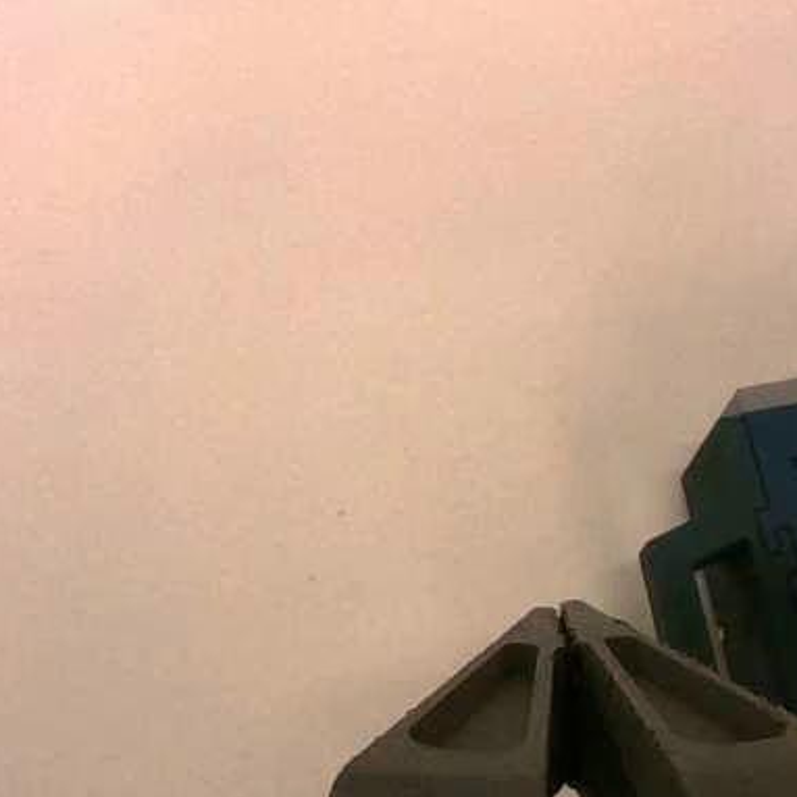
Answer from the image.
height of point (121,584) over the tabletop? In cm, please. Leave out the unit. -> 0.0
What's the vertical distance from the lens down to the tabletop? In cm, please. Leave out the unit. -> 40.4
